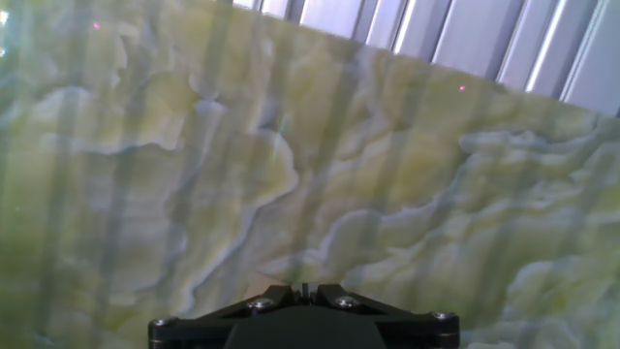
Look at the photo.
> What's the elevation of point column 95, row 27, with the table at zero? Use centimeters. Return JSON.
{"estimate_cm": 0.0}
